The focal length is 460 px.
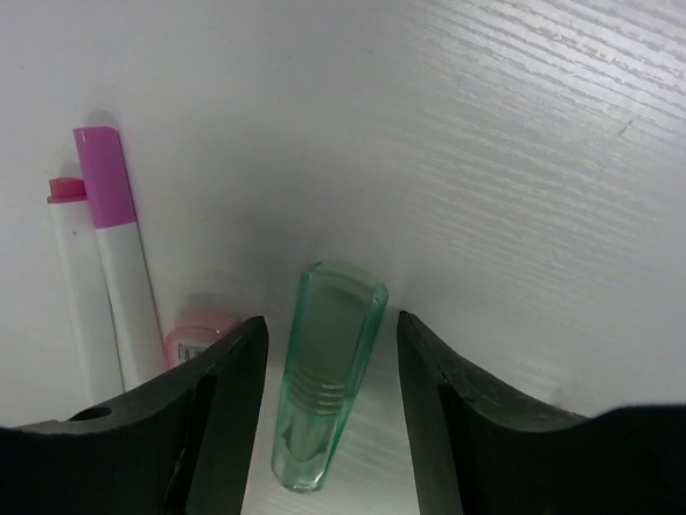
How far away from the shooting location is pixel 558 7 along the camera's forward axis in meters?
0.122

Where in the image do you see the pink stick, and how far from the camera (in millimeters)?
(200, 328), 150 millimeters

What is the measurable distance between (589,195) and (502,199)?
0.082 feet

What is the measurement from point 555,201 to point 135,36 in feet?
0.435

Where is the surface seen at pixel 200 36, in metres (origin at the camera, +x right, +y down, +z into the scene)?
(-0.041, -0.064, 0.134)

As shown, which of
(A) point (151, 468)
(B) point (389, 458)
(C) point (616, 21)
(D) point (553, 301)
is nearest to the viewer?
(A) point (151, 468)

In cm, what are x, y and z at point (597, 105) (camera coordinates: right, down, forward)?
(7.1, -4.2, 12.7)

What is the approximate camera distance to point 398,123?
13.4 cm

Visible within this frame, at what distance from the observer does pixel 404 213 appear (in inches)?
5.53

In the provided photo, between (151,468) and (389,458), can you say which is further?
(389,458)

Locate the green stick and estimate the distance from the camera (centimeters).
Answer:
[321,381], 15.0 centimeters

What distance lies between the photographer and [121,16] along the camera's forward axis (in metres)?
0.135

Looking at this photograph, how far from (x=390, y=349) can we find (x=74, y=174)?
0.385 feet

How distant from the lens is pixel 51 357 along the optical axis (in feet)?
0.549

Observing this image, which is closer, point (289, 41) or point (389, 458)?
point (289, 41)

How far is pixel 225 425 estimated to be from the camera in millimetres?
97

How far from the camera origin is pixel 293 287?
5.89 inches

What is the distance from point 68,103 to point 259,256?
0.075m

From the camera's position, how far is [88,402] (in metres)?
0.170
